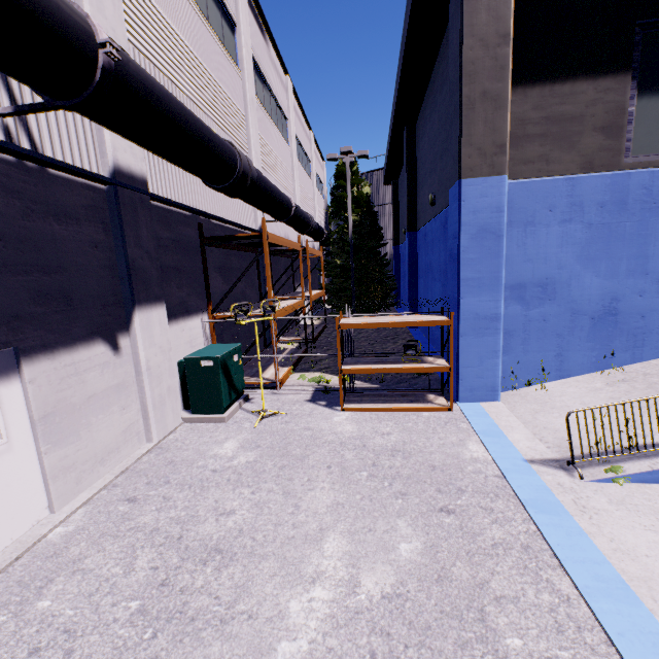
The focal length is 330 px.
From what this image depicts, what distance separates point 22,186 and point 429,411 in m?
8.14

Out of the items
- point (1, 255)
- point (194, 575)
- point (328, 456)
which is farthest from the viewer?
point (328, 456)

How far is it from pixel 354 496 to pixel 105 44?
21.8ft

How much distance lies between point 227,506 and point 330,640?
2394 mm

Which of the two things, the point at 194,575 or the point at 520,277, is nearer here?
the point at 194,575

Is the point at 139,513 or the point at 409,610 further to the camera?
the point at 139,513

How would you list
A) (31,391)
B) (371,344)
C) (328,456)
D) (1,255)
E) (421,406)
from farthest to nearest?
(371,344) > (421,406) > (328,456) > (31,391) > (1,255)

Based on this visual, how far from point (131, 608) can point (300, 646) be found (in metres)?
1.83

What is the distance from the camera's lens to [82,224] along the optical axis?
5.42 meters

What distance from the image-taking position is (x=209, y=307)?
30.7 ft

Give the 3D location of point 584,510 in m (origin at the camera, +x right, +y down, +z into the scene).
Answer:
(3.32, 2.36, 4.30)

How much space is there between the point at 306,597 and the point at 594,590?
287 cm

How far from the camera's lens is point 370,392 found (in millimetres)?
8703

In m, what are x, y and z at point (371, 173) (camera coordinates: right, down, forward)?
(3.78, -14.12, 29.83)

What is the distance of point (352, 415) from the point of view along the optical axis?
761cm

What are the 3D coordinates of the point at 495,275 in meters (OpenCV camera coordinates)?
(3.68, -1.20, 7.29)

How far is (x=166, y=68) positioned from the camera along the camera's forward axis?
788 cm

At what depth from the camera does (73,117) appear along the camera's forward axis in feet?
17.5

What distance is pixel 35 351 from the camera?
4.59 m

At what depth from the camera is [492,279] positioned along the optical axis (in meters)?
7.32

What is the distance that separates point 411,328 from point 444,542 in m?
14.2

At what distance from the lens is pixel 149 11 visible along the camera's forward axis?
289 inches

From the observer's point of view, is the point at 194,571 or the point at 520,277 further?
the point at 520,277
